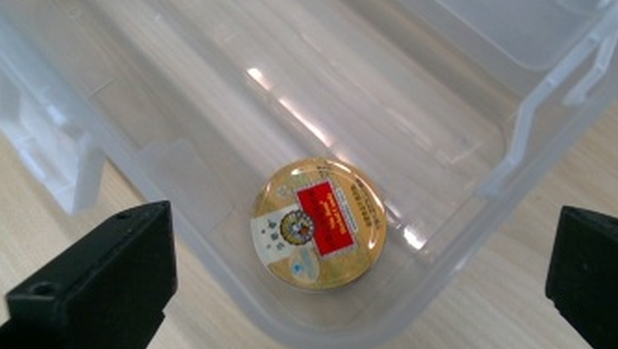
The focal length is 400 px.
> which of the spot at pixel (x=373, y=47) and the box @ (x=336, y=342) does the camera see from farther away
the spot at pixel (x=373, y=47)
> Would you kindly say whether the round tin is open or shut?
It is shut.
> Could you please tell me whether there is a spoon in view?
No, there isn't.
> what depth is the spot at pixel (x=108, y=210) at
23.8 cm
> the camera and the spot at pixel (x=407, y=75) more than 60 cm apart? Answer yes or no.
no
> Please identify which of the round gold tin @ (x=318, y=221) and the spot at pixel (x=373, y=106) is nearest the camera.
the round gold tin @ (x=318, y=221)
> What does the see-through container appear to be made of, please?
Clear plastic
